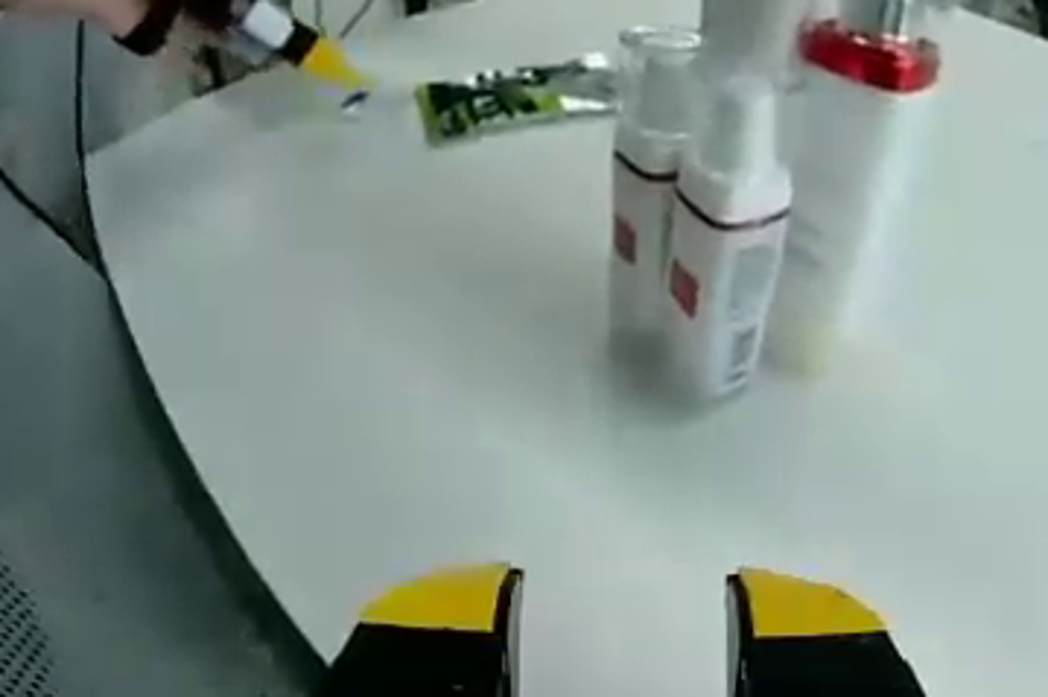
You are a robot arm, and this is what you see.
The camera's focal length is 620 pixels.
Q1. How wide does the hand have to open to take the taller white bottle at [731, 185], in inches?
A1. 1.3 inches.

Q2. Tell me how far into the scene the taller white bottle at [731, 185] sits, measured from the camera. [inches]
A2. 6.4 inches.

